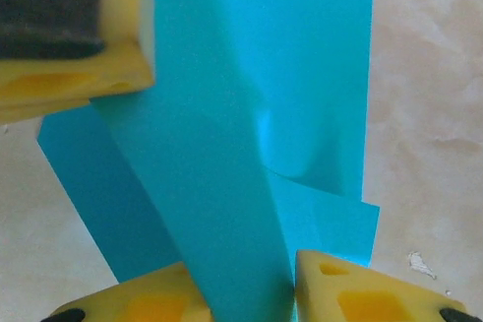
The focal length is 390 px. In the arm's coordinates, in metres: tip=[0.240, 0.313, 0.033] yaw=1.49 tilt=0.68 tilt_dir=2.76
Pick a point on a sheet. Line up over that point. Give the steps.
Sheet: at (271, 60)
Where the gripper would land: (264, 269)
Gap right in the image ~ 0.008 m
Gap up in the image ~ 0.061 m
Image right, in the arm's axes = (cos(yaw), sin(yaw)) = (cos(1.49), sin(1.49)) = (0.081, 0.997)
Image up, in the arm's axes = (-sin(yaw), cos(yaw)) = (-0.997, 0.081)
Move = gap right * image right + gap up * image up = 0.008 * (0.081, 0.997) + 0.061 * (-0.997, 0.081) = (-0.060, 0.013) m
Goal = tip + move = (0.240, 0.313) + (-0.060, 0.013) = (0.180, 0.326) m
Length of the move = sqrt((-0.060)**2 + 0.013**2) = 0.061 m
Lined up already (within 0.02 m)? 0.061 >= 0.02, so no
